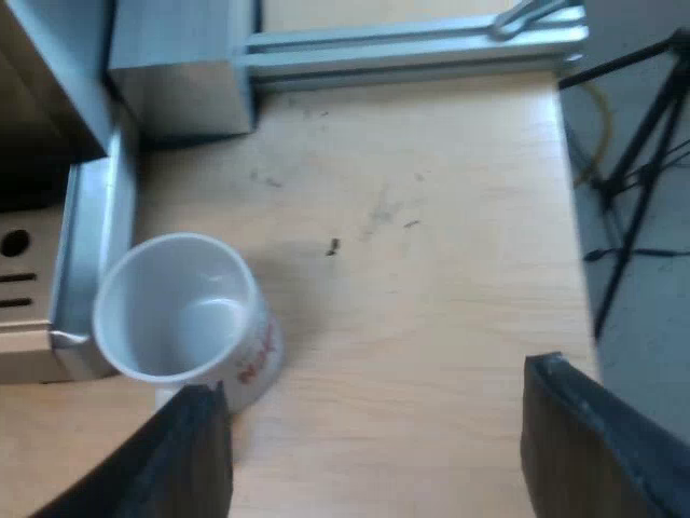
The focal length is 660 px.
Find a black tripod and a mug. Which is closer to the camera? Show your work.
Black tripod: pixel (646, 176), depth ≈ 103.8 cm
Mug: pixel (178, 313), depth ≈ 41.9 cm
Comparison: 41.9 < 103.8
Closer: mug
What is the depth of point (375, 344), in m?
0.421
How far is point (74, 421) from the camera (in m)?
0.412
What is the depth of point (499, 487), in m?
0.386
